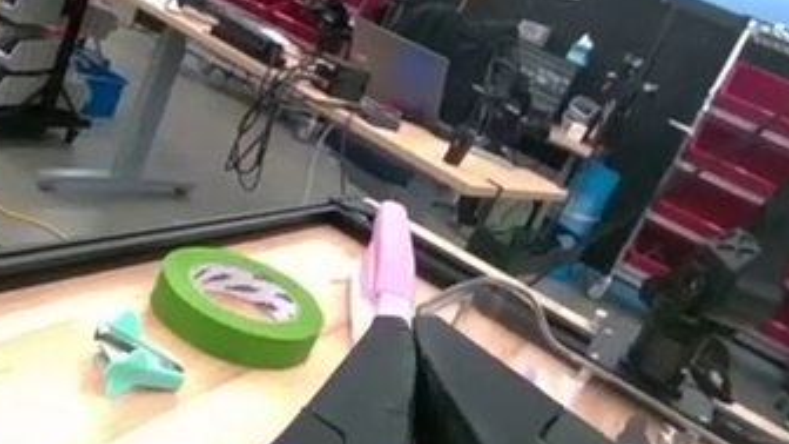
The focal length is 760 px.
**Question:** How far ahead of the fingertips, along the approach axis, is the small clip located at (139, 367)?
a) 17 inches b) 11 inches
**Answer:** b

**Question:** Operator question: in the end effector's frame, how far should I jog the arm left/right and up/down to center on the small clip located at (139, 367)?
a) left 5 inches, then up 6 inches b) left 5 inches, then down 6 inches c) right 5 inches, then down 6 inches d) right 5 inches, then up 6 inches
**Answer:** b

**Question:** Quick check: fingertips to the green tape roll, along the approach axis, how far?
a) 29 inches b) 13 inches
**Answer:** b

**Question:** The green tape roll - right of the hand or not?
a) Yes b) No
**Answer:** b

